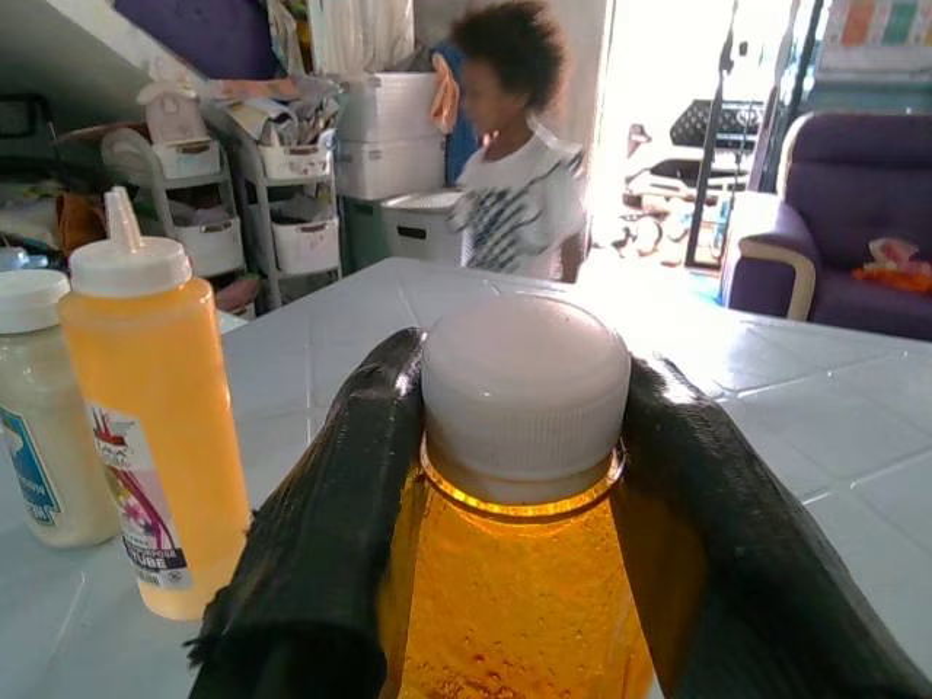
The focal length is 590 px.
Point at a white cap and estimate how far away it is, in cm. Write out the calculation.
Pixel: (526, 374)
Edge pixels: (425, 400), (625, 400)
Size in pixels = 625 - 425 = 200 px
Real size ≈ 2.6 cm
Distance from the camera = focal length × real size / size in pixels = 590 × 2.6 / 200 = 7.7 cm
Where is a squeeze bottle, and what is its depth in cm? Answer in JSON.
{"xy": [60, 474], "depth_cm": 27.3}
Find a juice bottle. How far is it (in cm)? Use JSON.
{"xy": [137, 319], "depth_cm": 20.0}
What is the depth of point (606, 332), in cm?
8.3
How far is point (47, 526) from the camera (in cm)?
28.1
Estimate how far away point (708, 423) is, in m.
0.070
